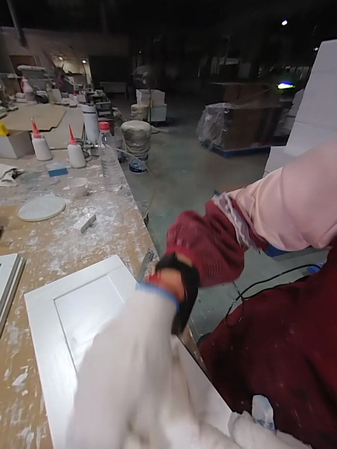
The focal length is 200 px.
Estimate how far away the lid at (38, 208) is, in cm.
59.5
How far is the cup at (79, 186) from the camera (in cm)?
66.9
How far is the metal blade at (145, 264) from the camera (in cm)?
43.6
